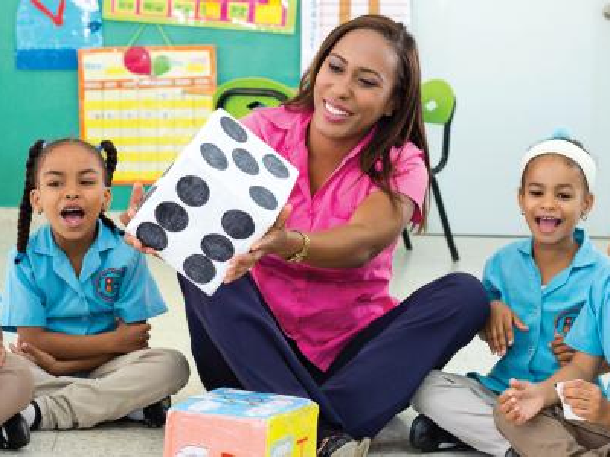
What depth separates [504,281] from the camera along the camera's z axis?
2.16 meters

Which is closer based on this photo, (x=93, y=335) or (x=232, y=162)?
(x=232, y=162)

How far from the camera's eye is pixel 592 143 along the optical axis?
5637mm

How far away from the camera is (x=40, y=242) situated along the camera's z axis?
7.38 feet

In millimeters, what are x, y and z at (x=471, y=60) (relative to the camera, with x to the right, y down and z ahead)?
(742, -749, 5579)

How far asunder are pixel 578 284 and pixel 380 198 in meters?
0.37

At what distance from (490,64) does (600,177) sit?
715mm

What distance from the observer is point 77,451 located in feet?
6.45

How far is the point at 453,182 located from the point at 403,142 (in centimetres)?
359

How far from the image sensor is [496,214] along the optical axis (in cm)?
568

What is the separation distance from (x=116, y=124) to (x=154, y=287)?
11.0 ft

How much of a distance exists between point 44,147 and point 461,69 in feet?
11.6

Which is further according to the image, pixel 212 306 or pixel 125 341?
pixel 125 341

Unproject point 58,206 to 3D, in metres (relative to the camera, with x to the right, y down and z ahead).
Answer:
(-0.44, -0.04, 2.22)

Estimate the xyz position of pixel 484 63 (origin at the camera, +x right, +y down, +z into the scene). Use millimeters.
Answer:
(796, -735, 5580)

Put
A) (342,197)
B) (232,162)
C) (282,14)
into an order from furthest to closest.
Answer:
(282,14), (342,197), (232,162)

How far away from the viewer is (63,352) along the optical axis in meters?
2.23

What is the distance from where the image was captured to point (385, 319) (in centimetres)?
207

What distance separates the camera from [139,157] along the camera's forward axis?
5.58m

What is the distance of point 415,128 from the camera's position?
2145 millimetres

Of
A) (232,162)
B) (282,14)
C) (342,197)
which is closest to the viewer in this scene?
(232,162)

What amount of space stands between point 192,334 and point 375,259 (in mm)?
333
